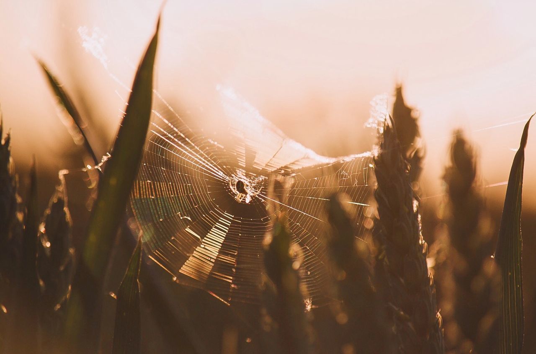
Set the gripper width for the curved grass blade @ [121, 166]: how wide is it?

Approx. 0.4 in.

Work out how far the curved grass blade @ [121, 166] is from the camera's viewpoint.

Approx. 6.6 in.

